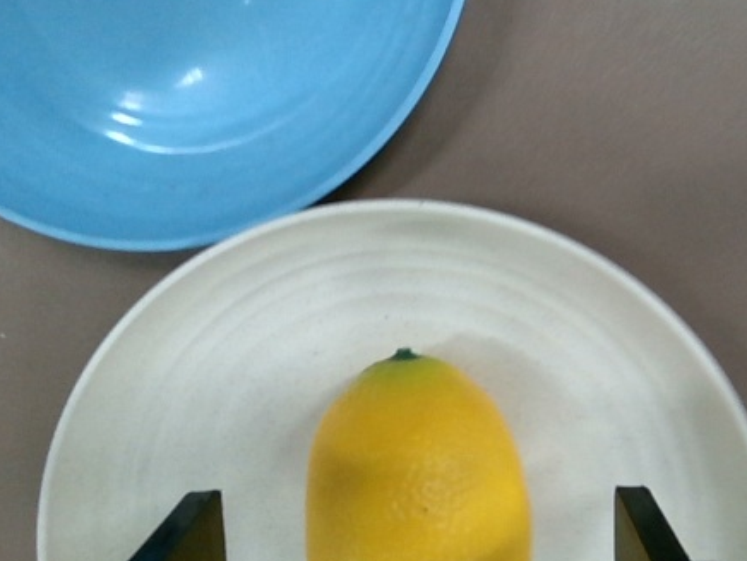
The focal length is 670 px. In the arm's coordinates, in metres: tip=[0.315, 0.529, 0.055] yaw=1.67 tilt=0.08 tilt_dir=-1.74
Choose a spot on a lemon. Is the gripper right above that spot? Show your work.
Lemon: at (418, 510)
Going straight down, the gripper lands at: (420, 497)
Offset right in the picture ≈ 0.000 m
Offset up in the picture ≈ -0.003 m
Picture right, in the arm's axes = (cos(yaw), sin(yaw)) = (cos(1.67), sin(1.67)) = (-0.099, 0.995)
Picture up, in the arm's axes = (-sin(yaw), cos(yaw)) = (-0.995, -0.099)
Move = offset right · picture right + offset up · picture up = 0.000 · (-0.099, 0.995) + (-0.003) · (-0.995, -0.099) = (0.003, 0.000) m
New position = tip + move = (0.315, 0.529) + (0.003, 0.000) = (0.318, 0.529) m
Length of the move = √(0.003² + 0.000²) = 0.003 m
Lined up (within 0.02 m)? 0.003 < 0.02, so yes
